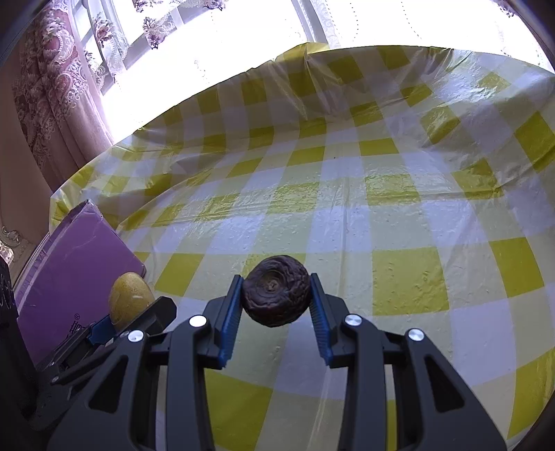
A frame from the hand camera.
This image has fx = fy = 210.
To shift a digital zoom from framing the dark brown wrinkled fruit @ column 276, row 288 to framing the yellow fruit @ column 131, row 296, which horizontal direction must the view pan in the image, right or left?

left

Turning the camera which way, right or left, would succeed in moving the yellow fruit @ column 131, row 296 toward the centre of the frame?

left

